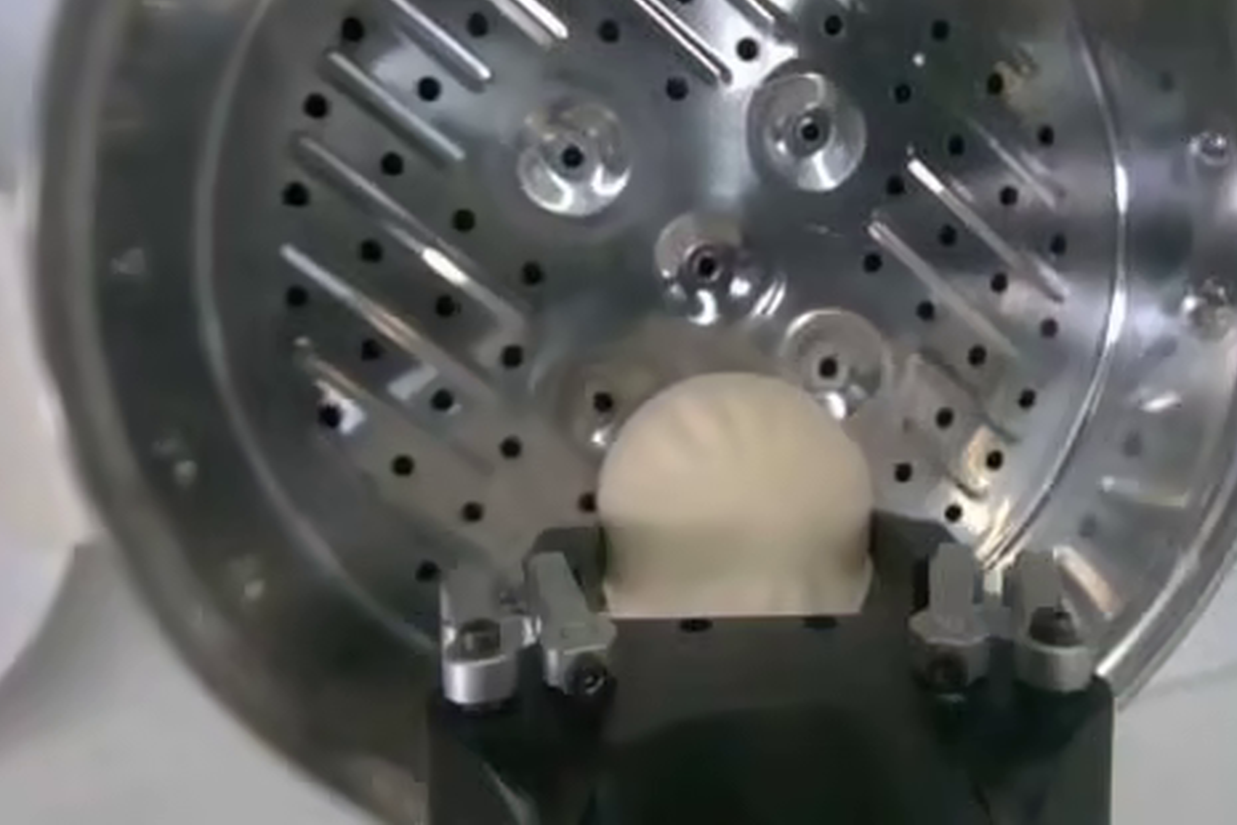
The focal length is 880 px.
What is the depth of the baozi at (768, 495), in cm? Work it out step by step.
True span ≈ 7.3 cm
Opposite edges: (599, 495), (873, 495)
Span in pixels = 873 - 599 = 274 px
Distance = focal length · true span / span in pixels = 880 · 7.3 / 274 = 23.4 cm
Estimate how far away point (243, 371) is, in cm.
23.9
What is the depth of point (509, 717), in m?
0.139
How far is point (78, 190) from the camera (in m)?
0.172
